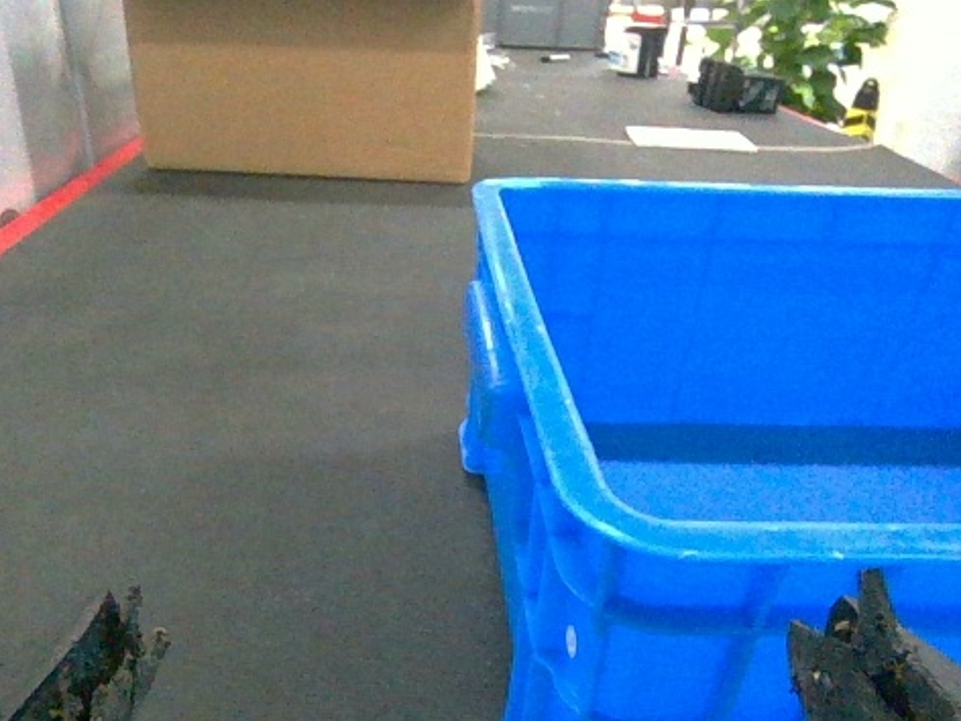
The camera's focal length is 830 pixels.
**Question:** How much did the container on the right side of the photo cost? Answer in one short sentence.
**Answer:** The photo can't show what it cost, so I can't tell.

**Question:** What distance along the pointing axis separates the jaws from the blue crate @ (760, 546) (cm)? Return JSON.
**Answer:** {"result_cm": 8.3}

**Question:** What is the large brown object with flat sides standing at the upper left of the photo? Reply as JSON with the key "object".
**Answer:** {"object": "cardboard box"}

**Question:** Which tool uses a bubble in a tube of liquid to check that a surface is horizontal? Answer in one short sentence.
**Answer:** A spirit level does that.

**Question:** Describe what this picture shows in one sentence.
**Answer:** A blue plastic crate stands on a dark grey surface with a brown cardboard box behind it, assorted items and green leaves in the background, and dark gripper tips at the lower corners.

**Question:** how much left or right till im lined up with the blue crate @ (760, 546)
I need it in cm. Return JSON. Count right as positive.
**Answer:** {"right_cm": 7.7}

